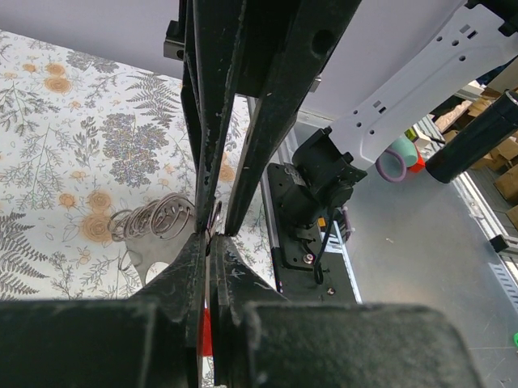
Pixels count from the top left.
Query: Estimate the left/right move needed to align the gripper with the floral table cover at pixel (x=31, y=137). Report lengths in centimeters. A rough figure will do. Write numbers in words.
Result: twenty-six centimetres left
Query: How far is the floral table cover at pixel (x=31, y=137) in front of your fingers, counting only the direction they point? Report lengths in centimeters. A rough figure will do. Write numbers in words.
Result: twenty-nine centimetres
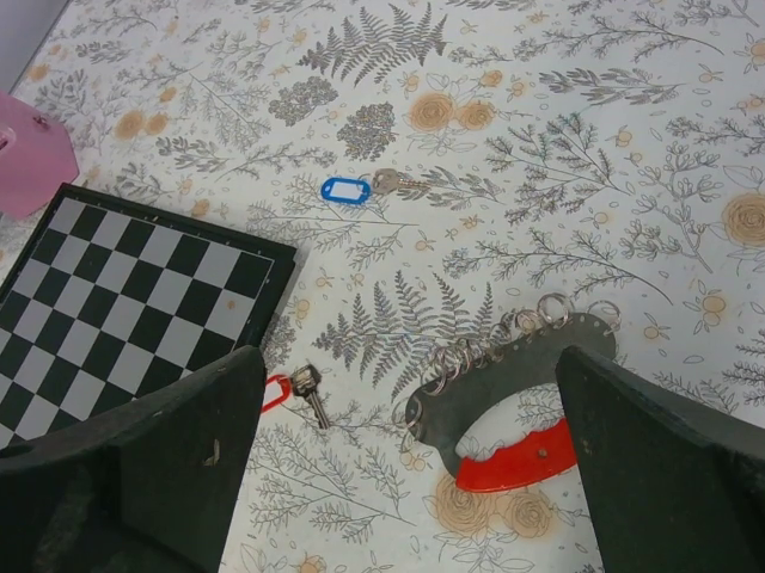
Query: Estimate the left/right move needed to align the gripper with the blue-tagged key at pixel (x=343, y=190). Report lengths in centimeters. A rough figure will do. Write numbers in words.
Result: six centimetres left
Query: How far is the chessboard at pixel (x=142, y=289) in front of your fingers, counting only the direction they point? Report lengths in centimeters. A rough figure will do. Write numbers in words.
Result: twenty-one centimetres
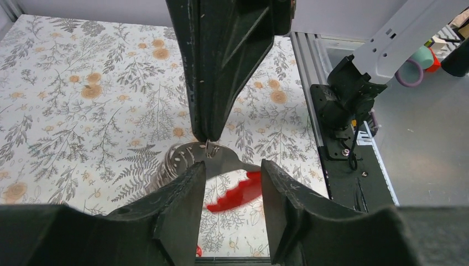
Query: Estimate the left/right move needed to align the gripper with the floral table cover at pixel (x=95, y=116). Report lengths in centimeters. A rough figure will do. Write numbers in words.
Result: twenty-seven centimetres left
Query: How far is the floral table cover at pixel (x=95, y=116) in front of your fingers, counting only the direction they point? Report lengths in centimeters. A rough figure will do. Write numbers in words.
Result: twenty-five centimetres
